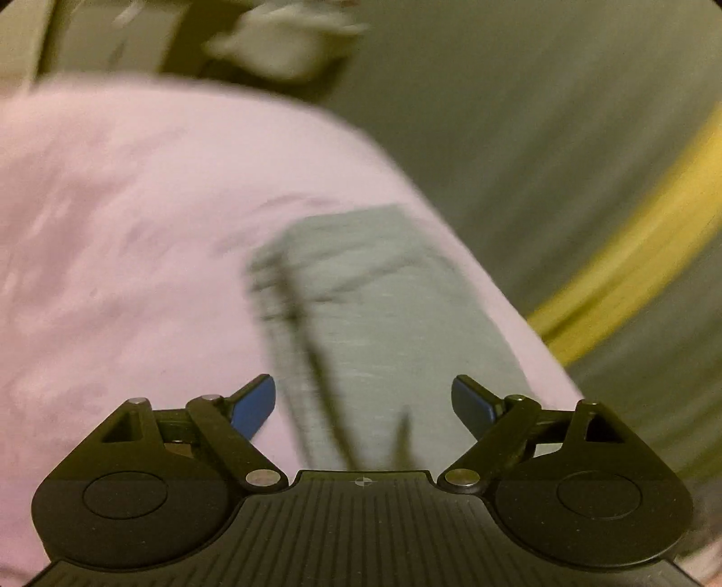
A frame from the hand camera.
(1) Which has the lower depth value, the spot at column 400, row 143 or the spot at column 627, row 363?
[1] the spot at column 627, row 363 [2] the spot at column 400, row 143
Solution: [1]
(2) Would you say the spot at column 177, row 344 is behind the spot at column 256, row 409, depth-wise, from the camera's view?
[1] No [2] Yes
Solution: [2]
(3) Depth estimate for the spot at column 221, row 249, please.
[1] 900 mm [2] 435 mm [3] 211 mm
Solution: [3]
(4) Check which of the spot at column 452, row 73 and the spot at column 522, row 482 is farther from the camera.
[1] the spot at column 452, row 73 [2] the spot at column 522, row 482
Solution: [1]
(5) Please determine how far apart the spot at column 177, row 344 and the spot at column 256, row 409 are.
[1] 22 mm [2] 32 mm [3] 70 mm [4] 47 mm
Solution: [3]
